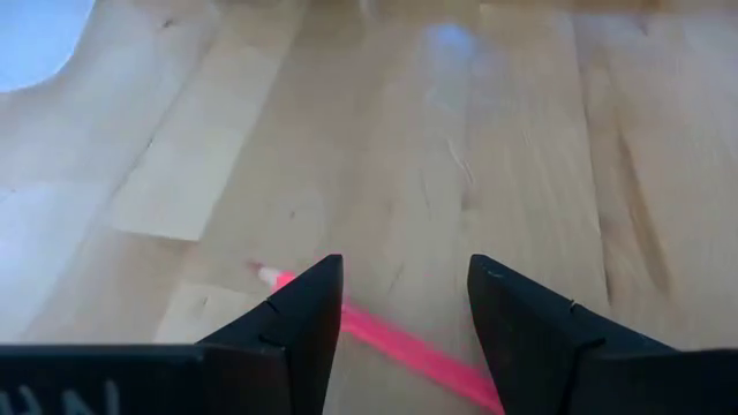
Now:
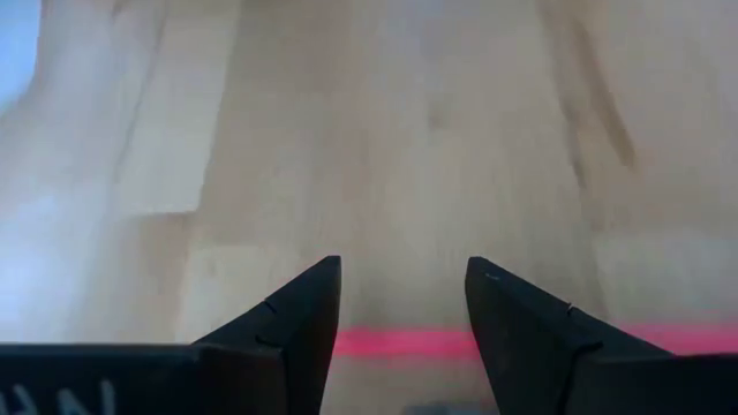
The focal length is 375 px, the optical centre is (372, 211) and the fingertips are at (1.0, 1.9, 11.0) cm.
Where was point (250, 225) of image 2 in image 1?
[252, 261]
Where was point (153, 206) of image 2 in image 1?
[151, 229]
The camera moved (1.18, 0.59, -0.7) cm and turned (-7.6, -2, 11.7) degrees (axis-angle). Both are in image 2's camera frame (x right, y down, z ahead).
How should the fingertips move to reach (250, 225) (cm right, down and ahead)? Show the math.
Same point in image 1: (252, 261)
Lens distortion: small
With the camera's turn undone = (252, 261) rotated by (7.6, 2, -11.7) degrees = (275, 232)
Shift in x = 275 − 250 = 25 px
Pixels from centre = 275 − 372 = -97 px
Depth = (focal length × move right − pixels from centre × move ahead) / shift = (375 × 1.18 − (-97) × (-0.7)) / 25 = (442.5 − 67.9) / 25 = 374.6 / 25 = 15.0 cm
Right of the camera = (x − centre x) × depth / focal length = (250 − 372) × 15.0 / 375 = -4.9 cm
Down from the camera = (y − centre y) × depth / focal length = (225 − 211) × 15.0 / 375 = 0.6 cm
Offset = (right, down, depth) − fingertips = (-4.9, 0.6, 15.0) − (1.0, 1.9, 11.0) = (-5.9, -1.3, 4.0) cm
Between the fingers? no
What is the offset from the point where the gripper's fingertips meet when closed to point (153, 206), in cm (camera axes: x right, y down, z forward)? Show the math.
Same point in image 1: (151, 229)
Lens distortion: small
With the camera's turn undone = (151, 229) rotated by (7.6, 2, -11.7) degrees = (172, 222)
Shift in x = 172 − 153 = 19 px
Pixels from centre = 172 − 372 = -200 px
Depth = (focal length × move right − pixels from centre × move ahead) / shift = (375 × 1.18 − (-200) × (-0.7)) / 19 = (442.5 − 140) / 19 = 302.5 / 19 = 15.9 cm
Right of the camera = (x − centre x) × depth / focal length = (153 − 372) × 15.9 / 375 = -9.3 cm
Down from the camera = (y − centre y) × depth / focal length = (206 − 211) × 15.9 / 375 = -0.2 cm
Offset = (right, down, depth) − fingertips = (-9.3, -0.2, 15.9) − (1.0, 1.9, 11.0) = (-10.3, -2.1, 4.9) cm
Between the fingers? no
